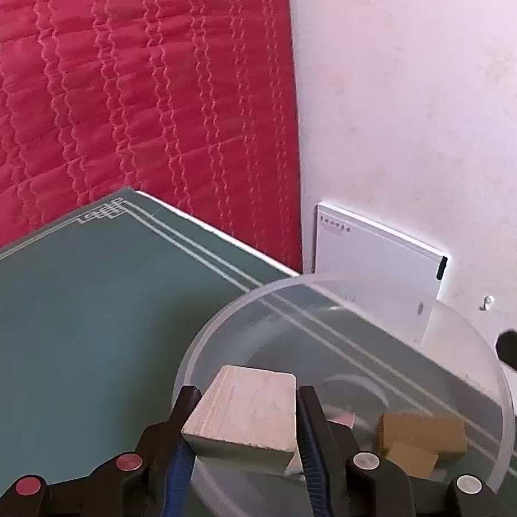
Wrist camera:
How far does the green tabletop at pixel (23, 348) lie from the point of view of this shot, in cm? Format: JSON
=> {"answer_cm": 29.0}
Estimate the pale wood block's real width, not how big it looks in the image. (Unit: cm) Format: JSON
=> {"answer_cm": 2.9}
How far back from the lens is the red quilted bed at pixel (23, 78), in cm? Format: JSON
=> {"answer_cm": 38.1}
